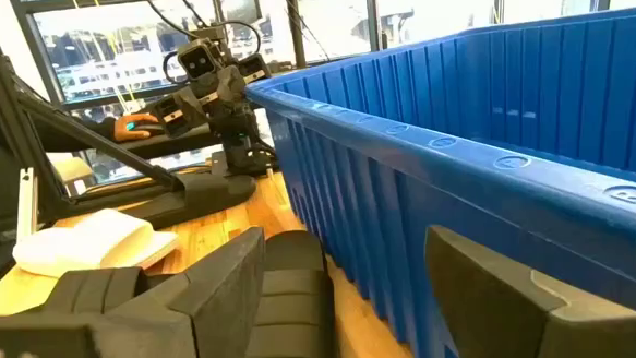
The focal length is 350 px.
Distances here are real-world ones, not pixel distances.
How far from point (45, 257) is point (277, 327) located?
15.89 inches

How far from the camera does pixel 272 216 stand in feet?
1.844

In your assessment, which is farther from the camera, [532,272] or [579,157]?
[579,157]

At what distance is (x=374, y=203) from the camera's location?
0.237m

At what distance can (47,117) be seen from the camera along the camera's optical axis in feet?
2.025

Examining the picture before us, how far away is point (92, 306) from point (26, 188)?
442 millimetres

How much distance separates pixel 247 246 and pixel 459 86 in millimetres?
645

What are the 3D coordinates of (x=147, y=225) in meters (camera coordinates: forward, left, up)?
(0.484, 0.234, -0.064)

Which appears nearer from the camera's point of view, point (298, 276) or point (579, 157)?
point (298, 276)

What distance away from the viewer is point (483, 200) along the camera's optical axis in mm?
123

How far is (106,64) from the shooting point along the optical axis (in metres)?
2.965

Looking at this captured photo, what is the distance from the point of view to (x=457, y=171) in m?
0.132

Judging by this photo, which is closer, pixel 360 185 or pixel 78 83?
pixel 360 185

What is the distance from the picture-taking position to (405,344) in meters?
0.296

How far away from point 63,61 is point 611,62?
3.542m

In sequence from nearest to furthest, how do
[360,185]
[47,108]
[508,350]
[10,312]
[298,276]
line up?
[508,350], [360,185], [298,276], [10,312], [47,108]

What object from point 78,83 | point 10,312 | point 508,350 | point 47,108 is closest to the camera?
point 508,350

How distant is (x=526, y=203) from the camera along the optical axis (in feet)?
0.352

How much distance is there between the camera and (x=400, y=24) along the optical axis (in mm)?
3749

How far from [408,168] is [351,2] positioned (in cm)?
387.7

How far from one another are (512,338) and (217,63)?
566mm

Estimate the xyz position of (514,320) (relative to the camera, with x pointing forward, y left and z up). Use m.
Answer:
(0.067, -0.037, -0.027)

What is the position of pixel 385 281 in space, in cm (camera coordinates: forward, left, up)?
(27.2, -5.2, -7.8)
